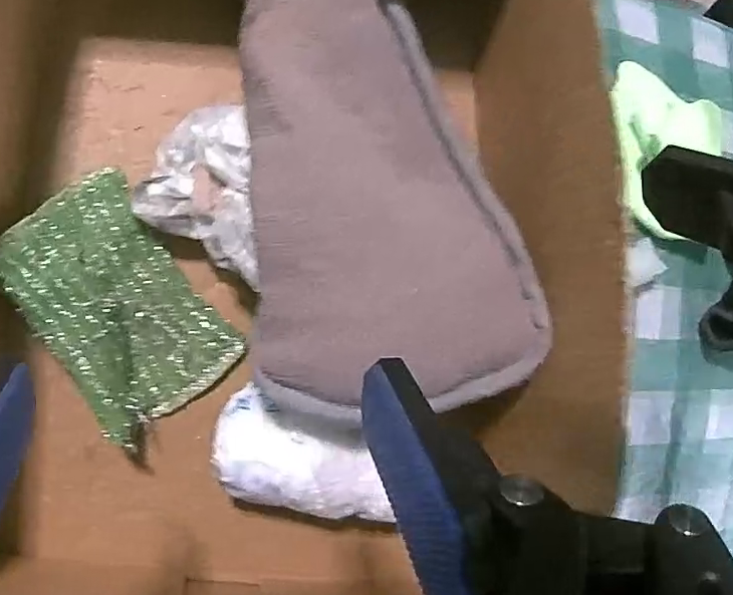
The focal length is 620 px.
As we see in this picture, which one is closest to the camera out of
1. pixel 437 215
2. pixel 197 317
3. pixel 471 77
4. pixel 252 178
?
pixel 252 178

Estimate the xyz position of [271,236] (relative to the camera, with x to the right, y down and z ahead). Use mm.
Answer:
(-32, -20, 202)

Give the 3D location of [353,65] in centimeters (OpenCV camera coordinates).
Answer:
(-0.2, -8.7, 22.3)

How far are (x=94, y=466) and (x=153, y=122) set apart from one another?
15.9 centimetres

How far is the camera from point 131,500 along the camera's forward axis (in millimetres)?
249

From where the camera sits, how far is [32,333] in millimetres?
240

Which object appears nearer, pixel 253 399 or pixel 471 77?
pixel 253 399

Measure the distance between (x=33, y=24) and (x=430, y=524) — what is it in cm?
26.0

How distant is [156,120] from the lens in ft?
0.850

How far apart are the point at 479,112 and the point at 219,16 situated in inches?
5.39

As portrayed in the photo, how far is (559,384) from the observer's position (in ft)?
0.725

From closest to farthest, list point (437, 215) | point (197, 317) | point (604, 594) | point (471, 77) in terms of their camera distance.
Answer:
1. point (604, 594)
2. point (437, 215)
3. point (197, 317)
4. point (471, 77)

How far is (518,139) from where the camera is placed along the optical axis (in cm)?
25.7

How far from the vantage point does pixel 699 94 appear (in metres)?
0.344

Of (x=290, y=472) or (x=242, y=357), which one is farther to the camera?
(x=242, y=357)

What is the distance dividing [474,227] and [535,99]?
6.4 cm

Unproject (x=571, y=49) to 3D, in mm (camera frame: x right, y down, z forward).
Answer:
(82, -87, 210)

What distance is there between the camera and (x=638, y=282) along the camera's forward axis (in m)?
0.306

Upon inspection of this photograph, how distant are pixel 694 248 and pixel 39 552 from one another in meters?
0.381

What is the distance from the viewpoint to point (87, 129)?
25.1 cm

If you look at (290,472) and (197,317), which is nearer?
(290,472)

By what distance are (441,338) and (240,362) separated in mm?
96

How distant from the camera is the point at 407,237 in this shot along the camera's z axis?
0.216 meters
